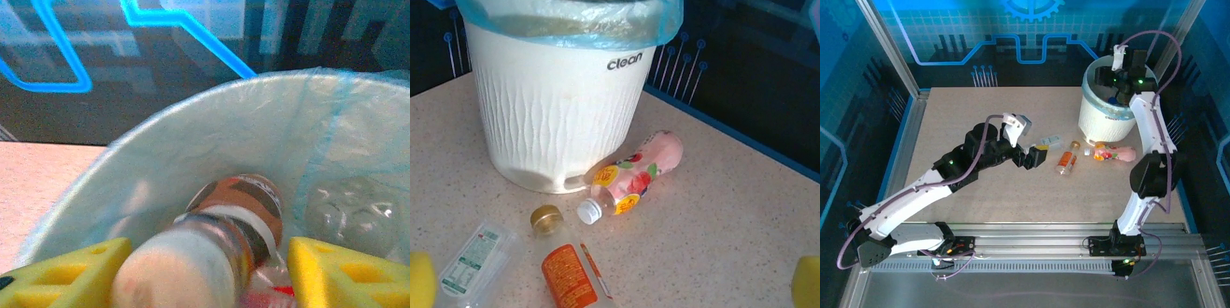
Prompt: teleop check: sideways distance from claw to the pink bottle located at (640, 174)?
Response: 38 millimetres right.

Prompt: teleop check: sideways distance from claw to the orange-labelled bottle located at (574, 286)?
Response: 39 millimetres left.

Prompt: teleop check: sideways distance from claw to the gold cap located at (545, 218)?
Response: 83 millimetres left.

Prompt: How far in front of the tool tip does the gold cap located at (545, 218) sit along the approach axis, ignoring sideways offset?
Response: 293 millimetres.

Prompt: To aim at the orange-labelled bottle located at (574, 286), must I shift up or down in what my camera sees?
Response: Down.

